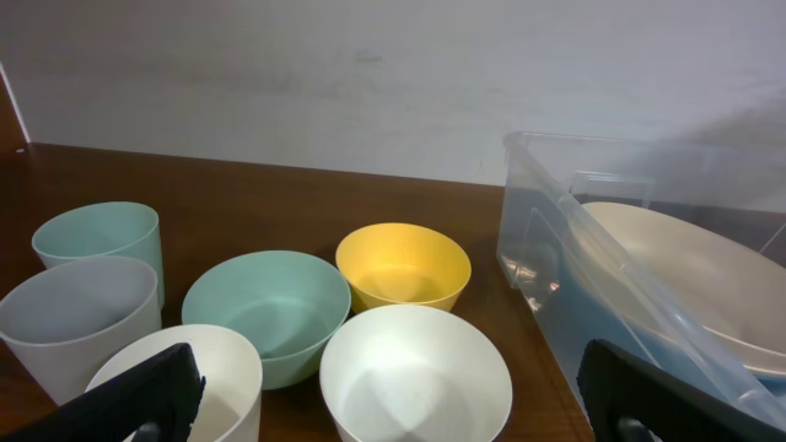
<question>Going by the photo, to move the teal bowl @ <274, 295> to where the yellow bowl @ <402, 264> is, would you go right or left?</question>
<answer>right</answer>
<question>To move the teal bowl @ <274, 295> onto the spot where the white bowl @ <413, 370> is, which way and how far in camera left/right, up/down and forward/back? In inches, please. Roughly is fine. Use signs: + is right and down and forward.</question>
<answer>[5, 2, -2]</answer>
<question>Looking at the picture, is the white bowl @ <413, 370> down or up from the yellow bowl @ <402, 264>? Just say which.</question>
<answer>down</answer>
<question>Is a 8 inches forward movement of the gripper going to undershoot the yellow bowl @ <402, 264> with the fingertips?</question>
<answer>Yep.</answer>
